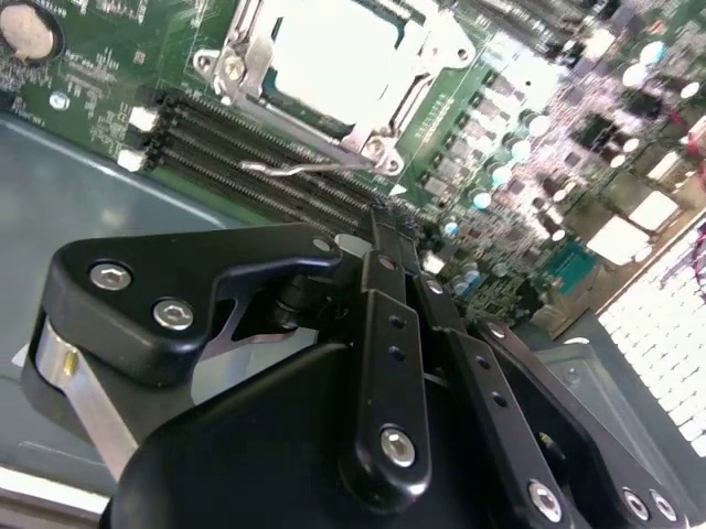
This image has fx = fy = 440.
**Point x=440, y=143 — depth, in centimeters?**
Roughly 20.2 cm.

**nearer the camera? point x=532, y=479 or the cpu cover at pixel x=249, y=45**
Point x=532, y=479.

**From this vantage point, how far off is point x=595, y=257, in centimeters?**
Roughly 22.2 cm.

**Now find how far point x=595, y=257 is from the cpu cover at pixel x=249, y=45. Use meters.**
Roughly 0.191 m.

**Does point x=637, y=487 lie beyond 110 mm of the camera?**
No.

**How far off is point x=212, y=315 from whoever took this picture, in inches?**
Roughly 3.0 in.

